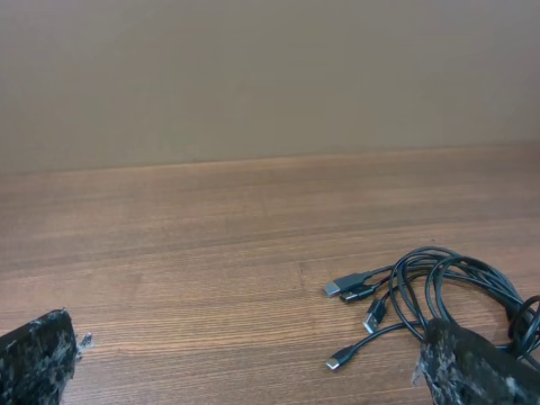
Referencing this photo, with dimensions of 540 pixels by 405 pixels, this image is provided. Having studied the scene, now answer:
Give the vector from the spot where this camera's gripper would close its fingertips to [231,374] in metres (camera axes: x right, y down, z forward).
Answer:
(-0.024, 0.095, 0.177)

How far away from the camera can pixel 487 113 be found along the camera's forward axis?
639mm

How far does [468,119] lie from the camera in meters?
0.642

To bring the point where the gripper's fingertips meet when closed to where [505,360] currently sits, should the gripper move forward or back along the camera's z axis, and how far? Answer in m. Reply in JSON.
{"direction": "back", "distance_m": 0.024}

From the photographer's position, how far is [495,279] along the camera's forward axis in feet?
1.106

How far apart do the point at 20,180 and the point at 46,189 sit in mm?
70

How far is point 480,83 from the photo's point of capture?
2.001 ft

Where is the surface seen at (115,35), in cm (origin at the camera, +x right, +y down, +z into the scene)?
(-22.1, -23.8, 50.9)

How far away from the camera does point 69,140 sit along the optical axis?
0.576 meters

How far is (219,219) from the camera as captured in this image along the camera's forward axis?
1.505 feet

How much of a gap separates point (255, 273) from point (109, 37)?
15.78 inches

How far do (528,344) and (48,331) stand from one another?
322 millimetres

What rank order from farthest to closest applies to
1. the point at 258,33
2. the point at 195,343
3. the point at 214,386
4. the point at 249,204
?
the point at 258,33, the point at 249,204, the point at 195,343, the point at 214,386

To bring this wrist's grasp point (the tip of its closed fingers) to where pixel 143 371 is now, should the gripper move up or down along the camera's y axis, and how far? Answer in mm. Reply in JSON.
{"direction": "down", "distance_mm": 96}

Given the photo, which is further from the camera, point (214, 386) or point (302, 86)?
point (302, 86)

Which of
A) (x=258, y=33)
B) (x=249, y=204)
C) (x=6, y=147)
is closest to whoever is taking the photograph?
(x=249, y=204)

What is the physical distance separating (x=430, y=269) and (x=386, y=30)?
37.2cm

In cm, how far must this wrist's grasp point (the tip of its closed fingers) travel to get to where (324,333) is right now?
22.9

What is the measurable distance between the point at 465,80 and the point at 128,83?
53.5 cm

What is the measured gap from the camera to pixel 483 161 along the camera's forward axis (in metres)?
0.602

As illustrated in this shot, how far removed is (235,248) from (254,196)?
4.70 inches

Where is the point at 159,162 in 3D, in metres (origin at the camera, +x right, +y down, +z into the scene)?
(-0.190, -0.068, 0.615)

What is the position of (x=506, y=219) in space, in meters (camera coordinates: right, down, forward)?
(0.287, 0.021, 0.453)

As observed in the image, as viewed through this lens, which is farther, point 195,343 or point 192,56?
point 192,56

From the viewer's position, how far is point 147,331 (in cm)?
30.6

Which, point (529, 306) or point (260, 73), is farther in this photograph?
point (260, 73)

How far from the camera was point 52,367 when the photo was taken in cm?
8.3
